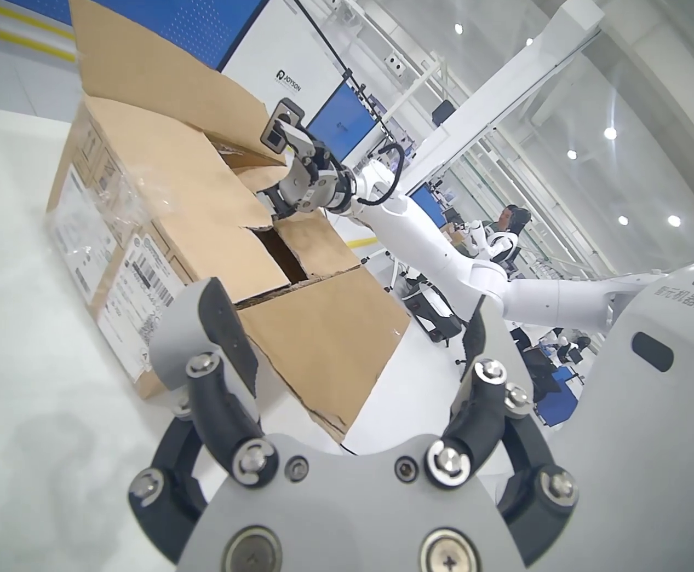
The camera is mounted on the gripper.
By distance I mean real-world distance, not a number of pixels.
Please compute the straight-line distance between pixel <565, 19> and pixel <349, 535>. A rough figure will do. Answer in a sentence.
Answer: The straight-line distance between pixel <565, 19> and pixel <349, 535> is 6.83m.
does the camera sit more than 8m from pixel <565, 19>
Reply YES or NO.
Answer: NO.
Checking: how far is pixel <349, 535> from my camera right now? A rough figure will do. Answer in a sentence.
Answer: By my estimate, pixel <349, 535> is 0.05m from the camera.
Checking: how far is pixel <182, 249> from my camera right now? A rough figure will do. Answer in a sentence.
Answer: Along the camera's viewing axis, pixel <182, 249> is 0.19m out.
